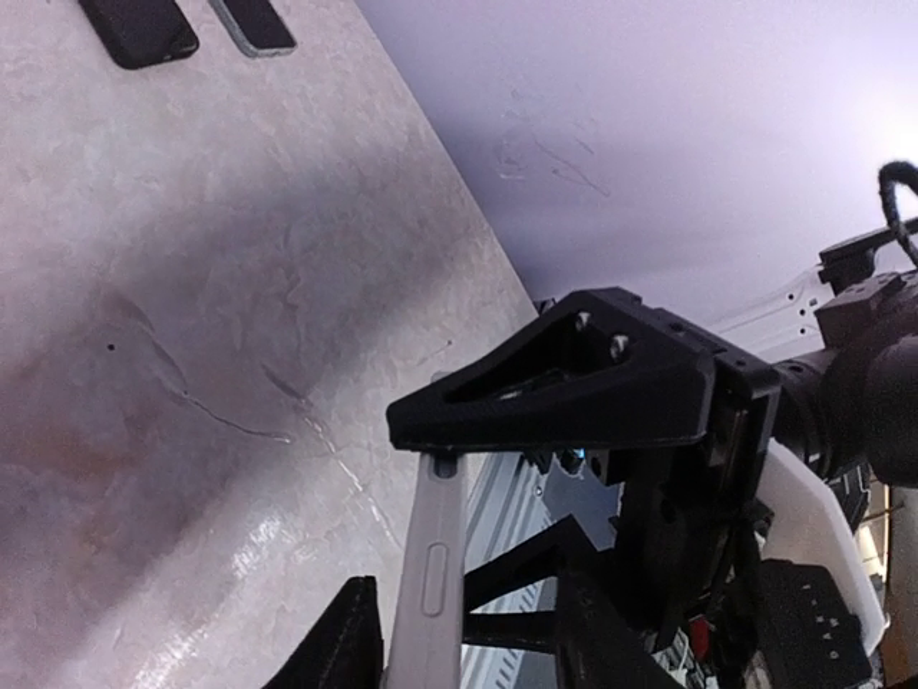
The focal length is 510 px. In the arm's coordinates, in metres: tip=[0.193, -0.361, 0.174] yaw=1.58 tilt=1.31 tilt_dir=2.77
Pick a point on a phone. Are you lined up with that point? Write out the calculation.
Phone: at (428, 589)
Where the gripper would land if it went straight down: (156, 607)
Error right in the image ≈ -0.018 m (as if seen from straight overhead; perspective puts the point's pixel right of the landing spot)
Error up in the image ≈ -0.002 m
Image right, in the arm's axes = (cos(yaw), sin(yaw)) = (cos(1.58), sin(1.58)) = (-0.009, 1.000)
Image up, in the arm's axes = (-sin(yaw), cos(yaw)) = (-1.000, -0.009)
Move = error right · image right + error up · image up = -0.018 · (-0.009, 1.000) + (-0.002) · (-1.000, -0.009) = (0.002, -0.018) m
Target = tip + move = (0.193, -0.361) + (0.002, -0.018) = (0.195, -0.379) m
Length of the move = √(0.002² + (-0.018)²) = 0.018 m
Lined up (within 0.02 m)? 0.018 < 0.02, so yes
